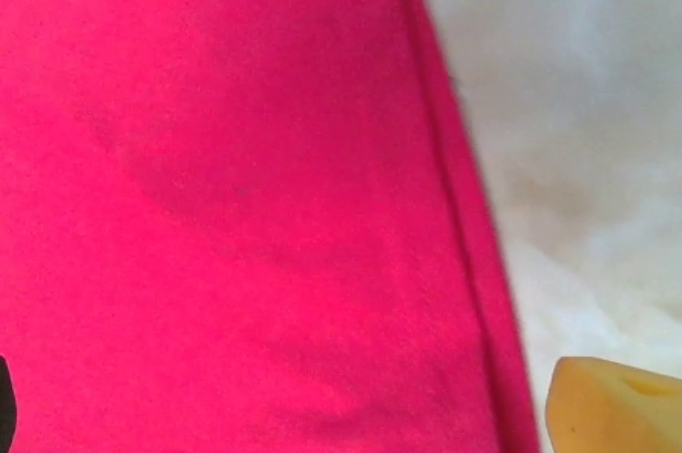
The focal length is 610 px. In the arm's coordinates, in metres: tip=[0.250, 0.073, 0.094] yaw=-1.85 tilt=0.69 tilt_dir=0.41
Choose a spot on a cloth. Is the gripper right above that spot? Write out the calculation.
Cloth: pixel (123, 94)
Going straight down, the gripper lands at: (415, 304)
Gap right in the image ≈ -0.104 m
Gap up in the image ≈ 0.067 m
Image right, in the arm's axes = (cos(yaw), sin(yaw)) = (cos(-1.85), sin(-1.85)) = (-0.276, -0.961)
Image up, in the arm's axes = (-sin(yaw), cos(yaw)) = (0.961, -0.276)
Move = gap right · image right + gap up · image up = -0.104 · (-0.276, -0.961) + 0.067 · (0.961, -0.276) = (0.093, 0.081) m
New position = tip + move = (0.250, 0.073) + (0.093, 0.081) = (0.343, 0.154) m
Distance to move = √(0.093² + 0.081²) = 0.123 m
Lined up (within 0.02 m)? 0.123 ≥ 0.02, so no
